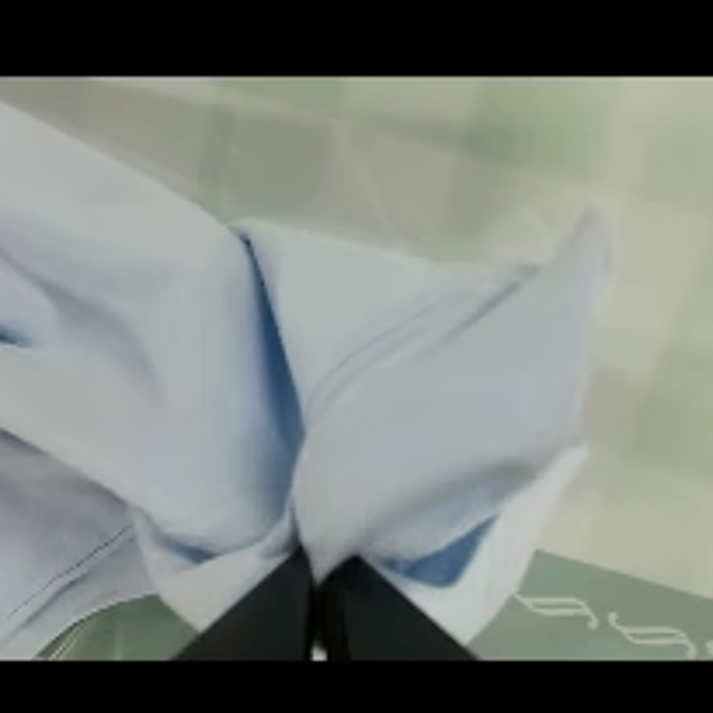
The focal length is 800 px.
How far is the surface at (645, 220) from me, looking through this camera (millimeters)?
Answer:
approximately 262 millimeters
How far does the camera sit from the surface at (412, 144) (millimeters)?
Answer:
approximately 263 millimeters
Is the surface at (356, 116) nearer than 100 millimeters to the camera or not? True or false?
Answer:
false
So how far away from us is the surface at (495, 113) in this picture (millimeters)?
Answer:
approximately 259 millimeters
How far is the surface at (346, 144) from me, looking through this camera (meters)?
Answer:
approximately 0.26 meters
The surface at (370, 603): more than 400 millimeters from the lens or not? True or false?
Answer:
false
